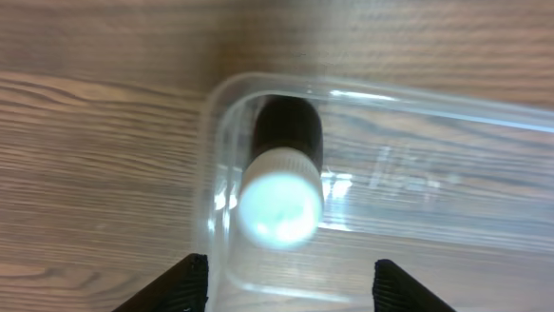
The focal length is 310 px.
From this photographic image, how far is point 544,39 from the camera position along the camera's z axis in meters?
0.186

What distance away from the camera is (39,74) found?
0.668 ft

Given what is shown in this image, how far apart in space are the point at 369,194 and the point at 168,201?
152 mm

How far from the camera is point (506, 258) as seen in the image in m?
0.250

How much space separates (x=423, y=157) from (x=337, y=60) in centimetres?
9.4

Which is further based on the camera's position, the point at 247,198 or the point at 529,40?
the point at 529,40

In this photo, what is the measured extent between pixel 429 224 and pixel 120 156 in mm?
240

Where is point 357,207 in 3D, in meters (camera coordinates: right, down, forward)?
(0.062, 0.040, 0.235)

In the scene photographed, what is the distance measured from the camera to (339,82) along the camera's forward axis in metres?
0.200

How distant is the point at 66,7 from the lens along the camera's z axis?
0.617 feet

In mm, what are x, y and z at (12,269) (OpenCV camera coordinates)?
(-223, 96, 266)

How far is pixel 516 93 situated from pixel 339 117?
119mm

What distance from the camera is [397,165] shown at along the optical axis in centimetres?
22.1

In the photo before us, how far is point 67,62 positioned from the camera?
0.656ft

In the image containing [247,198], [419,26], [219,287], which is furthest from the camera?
[219,287]

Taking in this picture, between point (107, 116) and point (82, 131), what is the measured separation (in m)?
0.023

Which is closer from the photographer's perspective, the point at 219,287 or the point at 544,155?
the point at 544,155

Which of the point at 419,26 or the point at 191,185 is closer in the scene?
the point at 419,26

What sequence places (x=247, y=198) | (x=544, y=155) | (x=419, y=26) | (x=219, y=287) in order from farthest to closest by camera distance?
1. (x=219, y=287)
2. (x=544, y=155)
3. (x=419, y=26)
4. (x=247, y=198)

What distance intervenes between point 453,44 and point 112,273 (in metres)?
0.313

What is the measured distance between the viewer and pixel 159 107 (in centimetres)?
20.9

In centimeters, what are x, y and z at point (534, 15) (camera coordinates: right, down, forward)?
(15.7, -8.6, 18.2)

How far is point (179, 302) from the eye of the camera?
0.076 m
